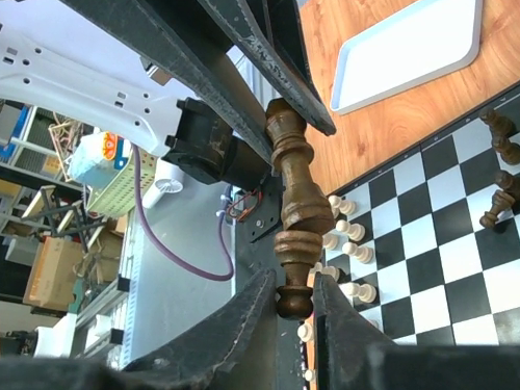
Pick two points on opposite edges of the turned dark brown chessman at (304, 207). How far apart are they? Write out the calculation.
True span: about 1.6 cm
Edges: (281, 209), (330, 206)
Span in the image = sqrt((330 - 281)^2 + (209 - 206)^2) = 49 px
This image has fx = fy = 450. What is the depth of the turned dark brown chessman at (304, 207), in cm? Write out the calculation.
Distance = focal length * true span / span in the image = 450 * 1.6 / 49 = 14.7 cm
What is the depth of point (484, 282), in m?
0.318
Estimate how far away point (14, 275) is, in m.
4.049
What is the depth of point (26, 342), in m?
1.048
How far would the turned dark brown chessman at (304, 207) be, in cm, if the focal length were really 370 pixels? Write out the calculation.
Distance = focal length * true span / span in the image = 370 * 1.6 / 49 = 12.1 cm
